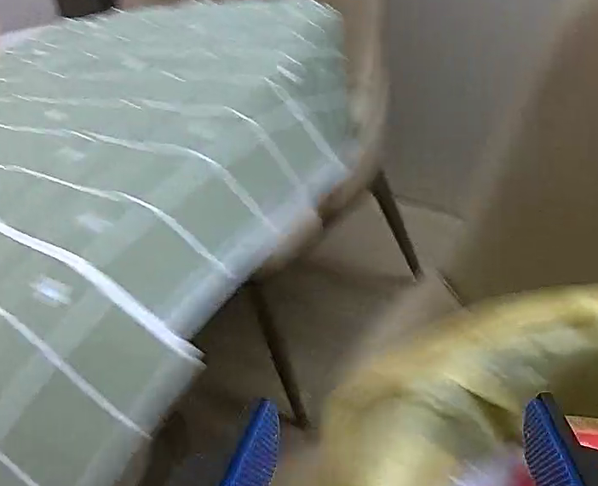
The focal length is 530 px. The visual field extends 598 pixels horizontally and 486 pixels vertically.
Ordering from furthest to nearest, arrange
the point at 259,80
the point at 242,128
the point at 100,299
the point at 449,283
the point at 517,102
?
1. the point at 449,283
2. the point at 517,102
3. the point at 259,80
4. the point at 242,128
5. the point at 100,299

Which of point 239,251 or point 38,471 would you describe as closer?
point 38,471

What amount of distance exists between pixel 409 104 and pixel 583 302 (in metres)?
1.13

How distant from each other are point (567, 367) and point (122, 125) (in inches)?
12.95

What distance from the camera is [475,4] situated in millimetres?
1023

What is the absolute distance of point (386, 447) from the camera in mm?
198

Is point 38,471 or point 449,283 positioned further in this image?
point 449,283

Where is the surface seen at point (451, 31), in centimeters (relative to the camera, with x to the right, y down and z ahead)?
(32.8, -48.7, 109.4)

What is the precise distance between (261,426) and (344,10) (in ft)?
2.95

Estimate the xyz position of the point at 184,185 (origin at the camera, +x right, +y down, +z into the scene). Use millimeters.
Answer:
(-63, -32, 285)

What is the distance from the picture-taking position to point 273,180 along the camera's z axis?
12.88 inches

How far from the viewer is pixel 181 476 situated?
0.292 feet

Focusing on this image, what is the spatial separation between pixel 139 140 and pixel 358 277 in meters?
1.05

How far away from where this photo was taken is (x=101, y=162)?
0.33m

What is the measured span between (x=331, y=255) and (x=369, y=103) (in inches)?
23.42

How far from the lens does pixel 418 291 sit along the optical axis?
530 mm

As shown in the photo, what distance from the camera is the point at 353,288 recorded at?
1.31 m

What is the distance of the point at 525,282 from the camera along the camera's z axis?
45.0cm

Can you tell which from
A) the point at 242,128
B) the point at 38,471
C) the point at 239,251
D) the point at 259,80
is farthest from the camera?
the point at 259,80

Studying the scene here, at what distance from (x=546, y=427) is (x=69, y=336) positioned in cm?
19.4

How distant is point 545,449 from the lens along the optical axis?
9.3 cm

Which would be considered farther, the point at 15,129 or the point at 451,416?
the point at 15,129

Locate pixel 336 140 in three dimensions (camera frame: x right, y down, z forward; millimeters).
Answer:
(30, -85, 430)
